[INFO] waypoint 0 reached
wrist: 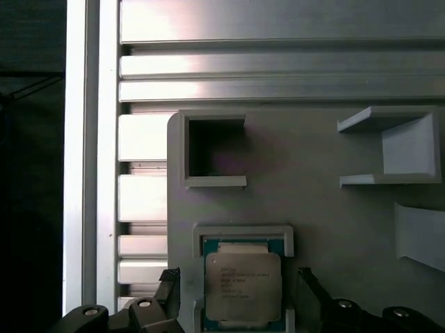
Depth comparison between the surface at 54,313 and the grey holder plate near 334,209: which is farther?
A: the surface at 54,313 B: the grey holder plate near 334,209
A: the surface at 54,313
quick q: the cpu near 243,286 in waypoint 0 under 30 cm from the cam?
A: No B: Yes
B: Yes
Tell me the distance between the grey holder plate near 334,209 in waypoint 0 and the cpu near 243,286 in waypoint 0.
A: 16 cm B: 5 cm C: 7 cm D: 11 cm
C: 7 cm
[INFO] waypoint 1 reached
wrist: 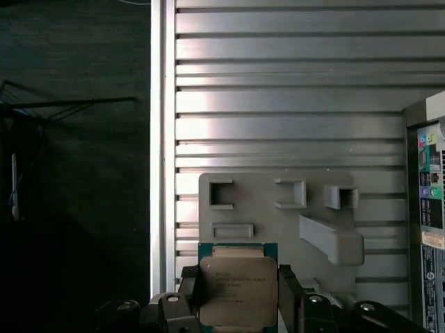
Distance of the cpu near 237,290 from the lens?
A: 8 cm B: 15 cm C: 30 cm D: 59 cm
B: 15 cm
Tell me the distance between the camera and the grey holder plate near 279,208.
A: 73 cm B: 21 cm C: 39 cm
C: 39 cm
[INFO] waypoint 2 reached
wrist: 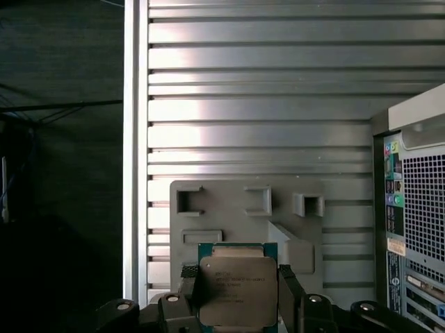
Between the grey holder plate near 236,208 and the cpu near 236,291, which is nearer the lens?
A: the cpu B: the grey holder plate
A: the cpu
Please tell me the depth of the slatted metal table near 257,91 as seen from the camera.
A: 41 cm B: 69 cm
A: 41 cm
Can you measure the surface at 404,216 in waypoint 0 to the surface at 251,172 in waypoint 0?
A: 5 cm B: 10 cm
B: 10 cm
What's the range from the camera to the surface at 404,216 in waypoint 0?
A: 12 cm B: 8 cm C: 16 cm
C: 16 cm
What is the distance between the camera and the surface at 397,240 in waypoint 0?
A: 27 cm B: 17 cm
B: 17 cm
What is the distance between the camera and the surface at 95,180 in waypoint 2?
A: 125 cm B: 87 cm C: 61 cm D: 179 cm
A: 125 cm
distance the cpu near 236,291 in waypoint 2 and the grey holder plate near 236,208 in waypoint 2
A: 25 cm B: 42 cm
A: 25 cm
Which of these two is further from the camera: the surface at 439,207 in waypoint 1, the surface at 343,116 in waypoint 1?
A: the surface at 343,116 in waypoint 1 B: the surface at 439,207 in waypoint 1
A: the surface at 343,116 in waypoint 1
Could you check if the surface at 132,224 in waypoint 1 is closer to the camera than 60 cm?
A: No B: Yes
A: No
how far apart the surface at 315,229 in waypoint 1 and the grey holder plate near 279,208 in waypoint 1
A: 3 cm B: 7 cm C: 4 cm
B: 7 cm
